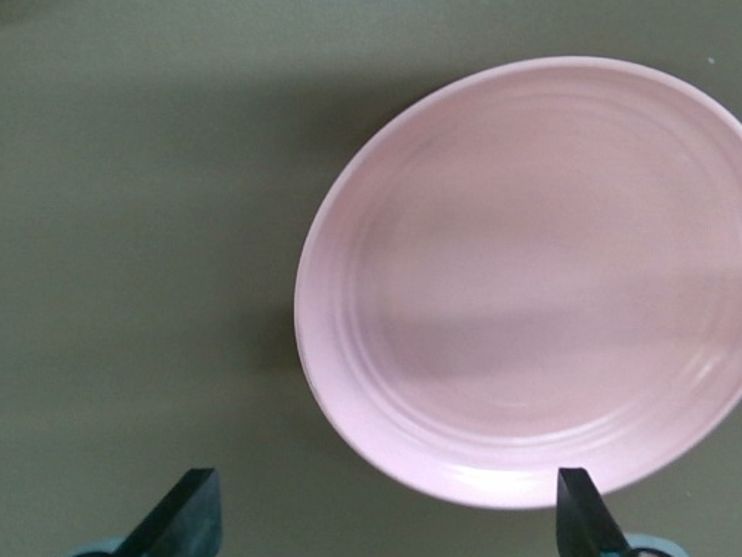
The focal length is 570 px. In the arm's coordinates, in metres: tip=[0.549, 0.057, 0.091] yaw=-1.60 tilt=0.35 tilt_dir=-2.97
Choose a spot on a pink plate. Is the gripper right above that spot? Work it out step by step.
Pink plate: at (544, 279)
Going straight down, the gripper lands at: (386, 323)
Gap right in the picture ≈ 0.069 m
Gap up in the picture ≈ 0.015 m
Picture right, in the arm's axes = (cos(yaw), sin(yaw)) = (cos(-1.60), sin(-1.60)) = (-0.029, -1.000)
Picture up, in the arm's axes = (-sin(yaw), cos(yaw)) = (1.000, -0.029)
Move = gap right · picture right + gap up · picture up = 0.069 · (-0.029, -1.000) + 0.015 · (1.000, -0.029) = (0.013, -0.069) m
Goal = tip + move = (0.549, 0.057) + (0.013, -0.069) = (0.562, -0.012) m
Distance to move = √(0.013² + (-0.069)²) = 0.070 m
Lined up (within 0.02 m)? 0.070 ≥ 0.02, so no
